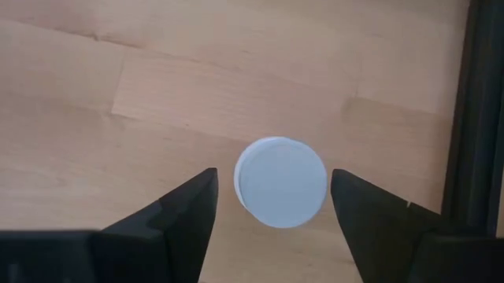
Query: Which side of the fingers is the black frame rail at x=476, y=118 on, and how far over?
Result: Looks like 141 mm to the right.
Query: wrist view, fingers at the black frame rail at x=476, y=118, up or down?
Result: Shift up.
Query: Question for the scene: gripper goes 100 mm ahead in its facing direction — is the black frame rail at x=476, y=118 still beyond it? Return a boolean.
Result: False
